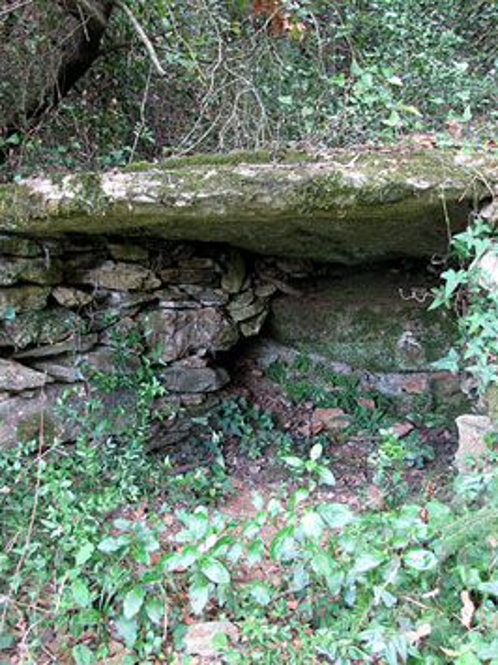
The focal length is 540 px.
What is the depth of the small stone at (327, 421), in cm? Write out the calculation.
Edges: (310, 422), (349, 417)
Physical size ~ 30.1 cm
Apparent size = sqrt((349 - 310)**2 + (422 - 417)**2) = 39 px
Depth = focal length * physical size / apparent size = 540 * 30.1 / 39 = 416.8 cm
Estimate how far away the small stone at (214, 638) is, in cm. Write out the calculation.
Edges: (181, 640), (239, 636)
Physical size ~ 23.2 cm
Apparent size = sqrt((239 - 181)**2 + (640 - 636)**2) = 58 px
Depth = focal length * physical size / apparent size = 540 * 23.2 / 58 = 216.0 cm
